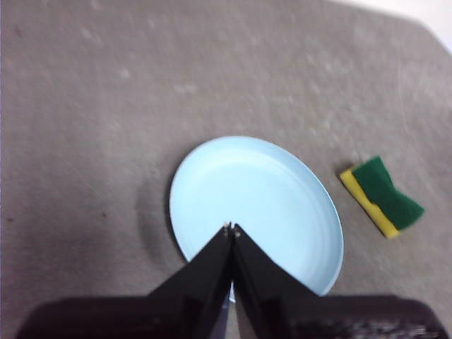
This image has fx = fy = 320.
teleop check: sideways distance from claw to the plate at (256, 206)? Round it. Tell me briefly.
Close to 1 inch right.
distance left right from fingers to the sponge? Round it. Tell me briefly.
Estimate: 8 inches right.
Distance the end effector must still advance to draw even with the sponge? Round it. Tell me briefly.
About 11 inches along the axis.
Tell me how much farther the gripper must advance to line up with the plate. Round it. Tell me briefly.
9 inches.
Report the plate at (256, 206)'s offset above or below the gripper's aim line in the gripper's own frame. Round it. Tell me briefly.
The gripper should go 4 inches down.
